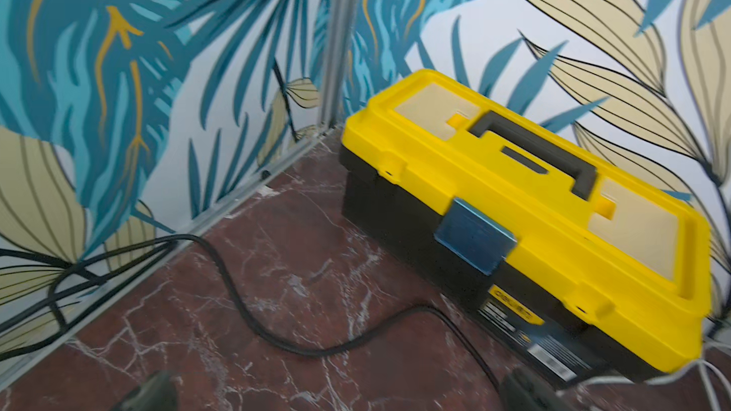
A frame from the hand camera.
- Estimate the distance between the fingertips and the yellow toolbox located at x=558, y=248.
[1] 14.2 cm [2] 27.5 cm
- [2]
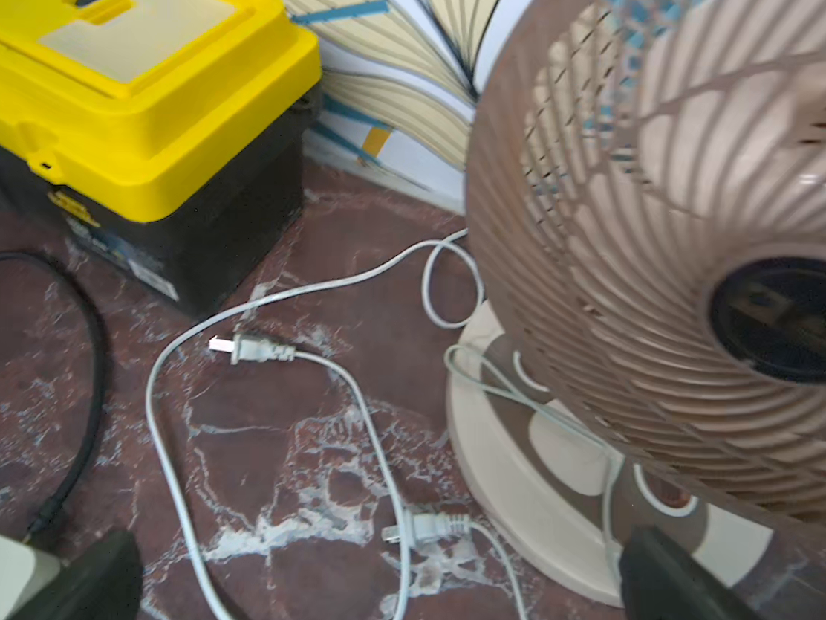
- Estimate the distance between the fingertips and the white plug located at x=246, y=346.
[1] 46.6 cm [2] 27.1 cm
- [2]
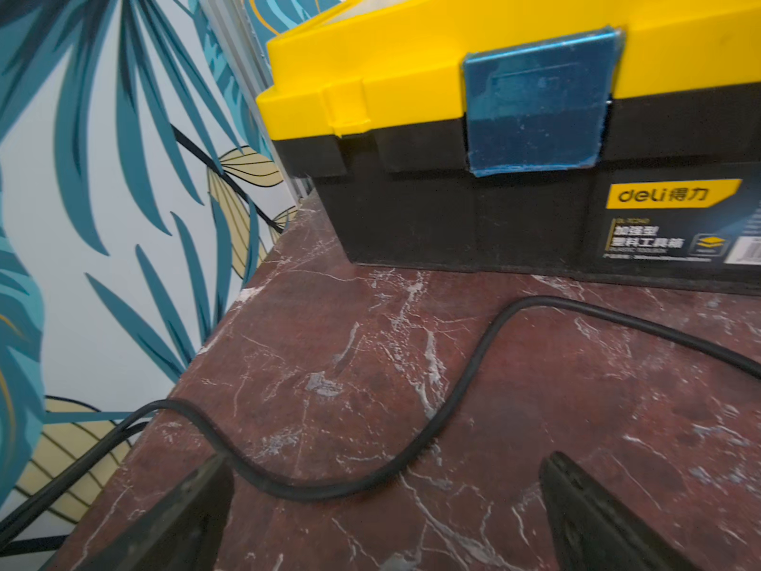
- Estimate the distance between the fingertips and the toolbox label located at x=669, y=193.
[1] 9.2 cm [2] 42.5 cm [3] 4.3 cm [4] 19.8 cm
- [4]
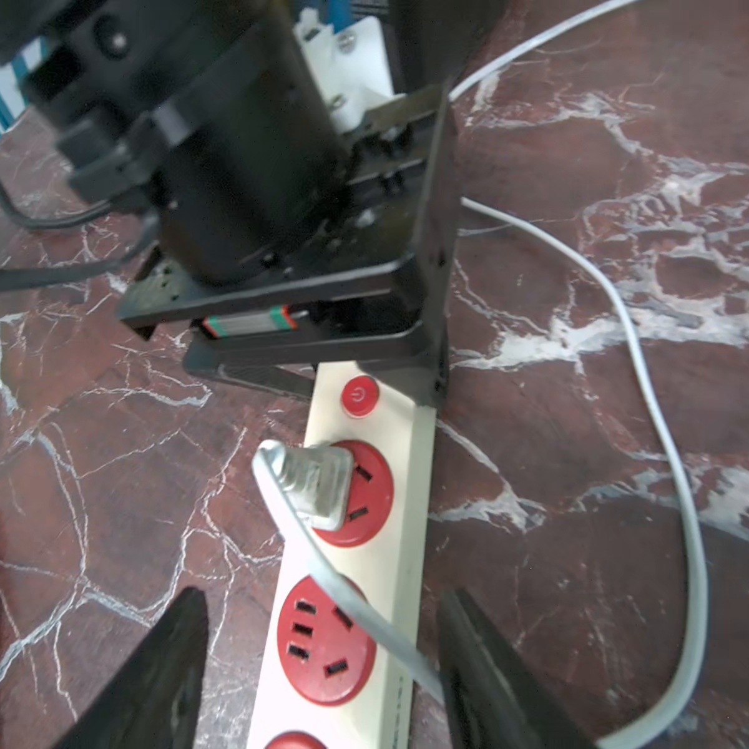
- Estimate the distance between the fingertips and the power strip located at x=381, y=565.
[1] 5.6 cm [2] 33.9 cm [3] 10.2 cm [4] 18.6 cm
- [1]
